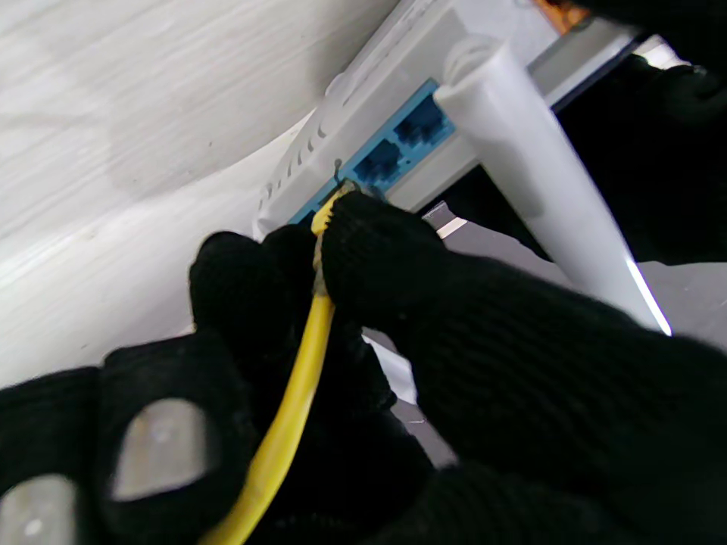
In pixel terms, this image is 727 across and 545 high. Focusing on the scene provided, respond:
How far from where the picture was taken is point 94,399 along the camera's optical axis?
62 mm

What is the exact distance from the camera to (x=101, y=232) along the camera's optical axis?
16.3 cm

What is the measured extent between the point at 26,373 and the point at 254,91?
217 mm

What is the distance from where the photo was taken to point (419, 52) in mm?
101

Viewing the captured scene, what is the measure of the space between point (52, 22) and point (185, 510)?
104 mm

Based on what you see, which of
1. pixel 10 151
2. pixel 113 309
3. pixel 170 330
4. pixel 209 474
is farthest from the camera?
pixel 170 330

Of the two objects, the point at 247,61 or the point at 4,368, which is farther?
the point at 4,368

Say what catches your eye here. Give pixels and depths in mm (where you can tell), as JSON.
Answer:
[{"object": "white router", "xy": [365, 113], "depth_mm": 114}, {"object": "yellow Ethernet cable", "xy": [290, 409]}]

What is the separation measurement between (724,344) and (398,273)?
2.205ft

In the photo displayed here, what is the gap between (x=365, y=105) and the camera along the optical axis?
0.114 meters

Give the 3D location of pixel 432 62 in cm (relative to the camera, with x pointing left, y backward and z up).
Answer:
(-1.6, -10.1, 5.0)

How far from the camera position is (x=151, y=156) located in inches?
5.75

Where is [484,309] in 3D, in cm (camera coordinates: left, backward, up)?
(-1.7, -6.3, -0.5)

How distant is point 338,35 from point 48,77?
0.114 meters

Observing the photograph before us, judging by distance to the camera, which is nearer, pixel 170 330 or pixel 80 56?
pixel 80 56

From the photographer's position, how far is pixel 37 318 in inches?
7.15

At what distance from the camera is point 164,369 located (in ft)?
0.202

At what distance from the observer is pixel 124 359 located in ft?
0.212
